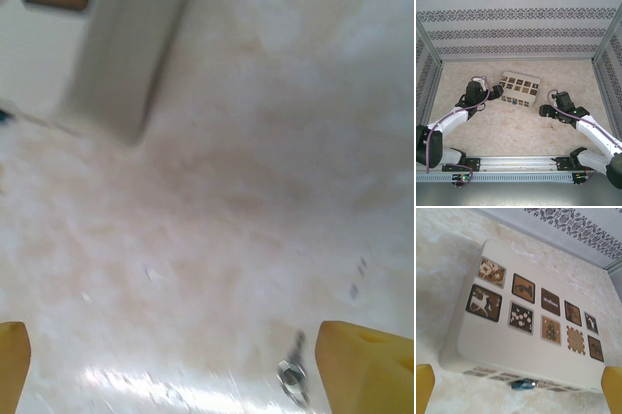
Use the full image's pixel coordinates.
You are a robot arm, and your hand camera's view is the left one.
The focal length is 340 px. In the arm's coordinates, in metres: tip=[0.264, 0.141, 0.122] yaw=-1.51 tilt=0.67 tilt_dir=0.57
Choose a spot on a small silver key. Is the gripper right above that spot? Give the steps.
Small silver key: pixel (294, 368)
Spot straight below the gripper: (240, 293)
Gap right in the image ≈ 0.029 m
Gap up in the image ≈ -0.040 m
Image right, in the arm's axes = (cos(yaw), sin(yaw)) = (cos(-1.51), sin(-1.51)) = (0.061, -0.998)
Image up, in the arm's axes = (-sin(yaw), cos(yaw)) = (0.998, 0.061)
Move = gap right × image right + gap up × image up = 0.029 × (0.061, -0.998) + (-0.040) × (0.998, 0.061) = (-0.038, -0.031) m
Goal = tip + move = (0.264, 0.141) + (-0.038, -0.031) = (0.226, 0.110) m
Distance to move = √((-0.038)² + (-0.031)²) = 0.049 m
Lined up (within 0.02 m)? 0.049 ≥ 0.02, so no
